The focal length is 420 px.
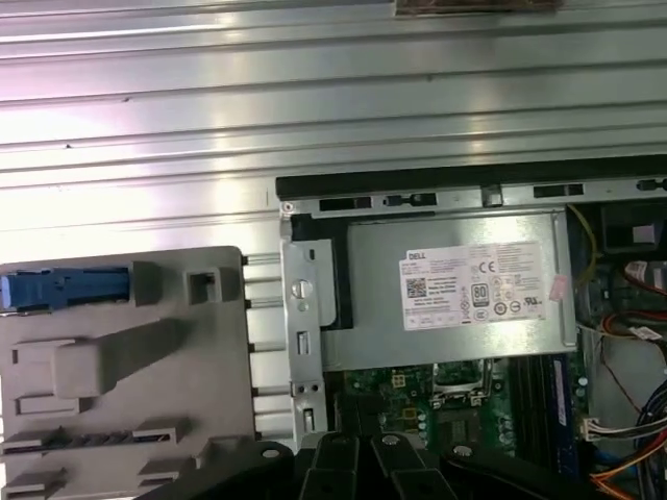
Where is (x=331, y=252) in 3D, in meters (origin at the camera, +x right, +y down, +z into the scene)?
(0.000, -0.001, 0.208)

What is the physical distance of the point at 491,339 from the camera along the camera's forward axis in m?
0.221

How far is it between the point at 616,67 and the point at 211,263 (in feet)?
1.397

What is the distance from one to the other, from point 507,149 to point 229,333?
0.308 metres

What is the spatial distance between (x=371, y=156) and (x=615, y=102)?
0.791 feet

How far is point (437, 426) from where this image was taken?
1.167 ft

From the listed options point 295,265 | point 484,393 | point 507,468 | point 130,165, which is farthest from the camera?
point 130,165

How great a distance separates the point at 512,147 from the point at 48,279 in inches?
15.11

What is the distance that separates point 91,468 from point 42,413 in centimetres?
6.4

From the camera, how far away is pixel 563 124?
0.390m

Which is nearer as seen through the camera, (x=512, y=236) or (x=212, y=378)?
(x=512, y=236)

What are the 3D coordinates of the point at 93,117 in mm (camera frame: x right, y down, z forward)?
(-221, -128, 380)

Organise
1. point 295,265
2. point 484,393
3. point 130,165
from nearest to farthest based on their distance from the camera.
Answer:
point 295,265 → point 484,393 → point 130,165

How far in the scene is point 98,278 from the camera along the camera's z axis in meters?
0.290

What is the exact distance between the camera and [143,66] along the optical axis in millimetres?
383

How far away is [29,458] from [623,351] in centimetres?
54.2

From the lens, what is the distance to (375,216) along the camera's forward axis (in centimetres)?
21.5

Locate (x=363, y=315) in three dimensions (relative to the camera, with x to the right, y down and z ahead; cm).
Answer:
(1.7, 3.2, 21.9)

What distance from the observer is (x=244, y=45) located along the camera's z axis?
386mm

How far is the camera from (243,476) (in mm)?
96

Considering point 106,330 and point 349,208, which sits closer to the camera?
point 349,208

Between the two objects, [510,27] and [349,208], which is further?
[510,27]

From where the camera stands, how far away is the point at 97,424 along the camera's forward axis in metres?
0.360
